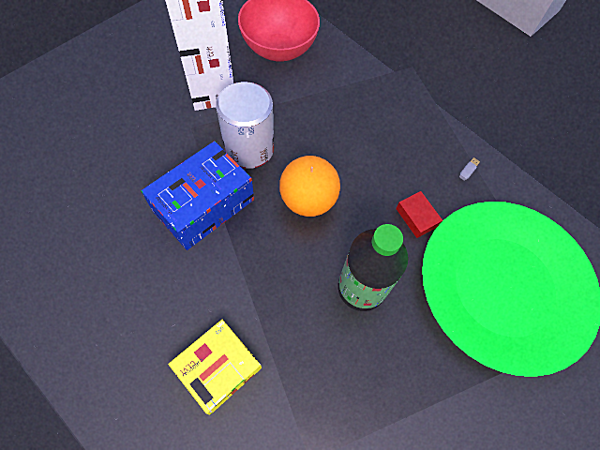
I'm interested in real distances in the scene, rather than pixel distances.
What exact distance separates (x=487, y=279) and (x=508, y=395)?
0.149m

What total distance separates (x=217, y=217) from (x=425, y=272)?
28.9 centimetres

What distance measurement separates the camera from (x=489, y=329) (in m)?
0.596

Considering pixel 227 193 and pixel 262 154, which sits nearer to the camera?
pixel 227 193

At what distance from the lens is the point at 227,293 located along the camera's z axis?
0.609 m

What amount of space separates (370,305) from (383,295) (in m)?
0.033

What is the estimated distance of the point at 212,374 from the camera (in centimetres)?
53.8

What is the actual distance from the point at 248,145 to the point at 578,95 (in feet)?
5.121

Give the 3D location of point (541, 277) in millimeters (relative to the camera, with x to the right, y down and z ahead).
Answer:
(337, 72, 629)

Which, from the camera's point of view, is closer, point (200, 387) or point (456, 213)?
point (200, 387)

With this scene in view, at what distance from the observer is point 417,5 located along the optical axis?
1.834 metres

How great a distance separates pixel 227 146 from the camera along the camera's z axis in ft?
2.150

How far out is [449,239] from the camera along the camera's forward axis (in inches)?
25.11

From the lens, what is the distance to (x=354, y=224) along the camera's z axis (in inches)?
25.90

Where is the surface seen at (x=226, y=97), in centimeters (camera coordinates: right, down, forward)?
(-9.6, -16.7, 60.6)

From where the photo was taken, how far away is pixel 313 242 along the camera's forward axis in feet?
2.113

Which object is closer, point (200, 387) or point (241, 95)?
point (200, 387)
